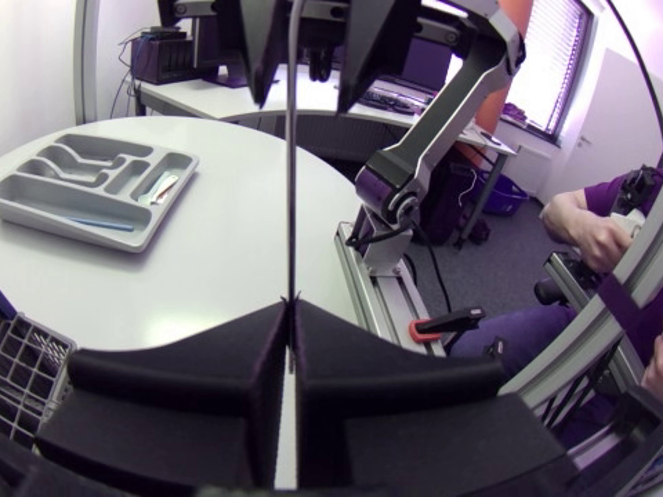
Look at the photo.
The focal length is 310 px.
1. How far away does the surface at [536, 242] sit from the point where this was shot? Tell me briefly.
Roughly 94.7 inches from the viewpoint.
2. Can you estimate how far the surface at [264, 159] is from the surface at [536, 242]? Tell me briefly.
Just about 104.7 inches.
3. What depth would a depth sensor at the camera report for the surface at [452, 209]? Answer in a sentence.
Its depth is about 68.3 inches.
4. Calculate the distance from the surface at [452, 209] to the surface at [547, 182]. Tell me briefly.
Close to 93.5 inches.
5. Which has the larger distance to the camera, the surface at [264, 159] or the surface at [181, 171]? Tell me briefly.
The surface at [264, 159].
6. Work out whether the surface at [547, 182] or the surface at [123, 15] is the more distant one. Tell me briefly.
Probably the surface at [547, 182].
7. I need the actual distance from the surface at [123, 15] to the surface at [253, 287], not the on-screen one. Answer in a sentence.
I get 61.7 inches.
